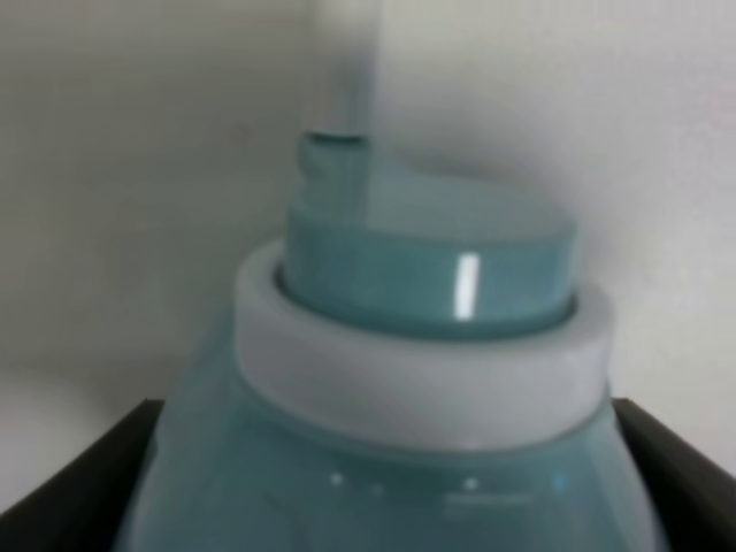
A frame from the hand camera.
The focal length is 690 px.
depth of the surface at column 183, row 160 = 12.9cm
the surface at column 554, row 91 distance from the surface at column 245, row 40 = 5.6cm
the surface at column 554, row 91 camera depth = 12.6cm
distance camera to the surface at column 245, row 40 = 12.3cm
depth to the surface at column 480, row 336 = 14.0cm
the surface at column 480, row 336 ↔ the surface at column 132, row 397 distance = 7.3cm
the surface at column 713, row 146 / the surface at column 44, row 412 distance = 14.2cm
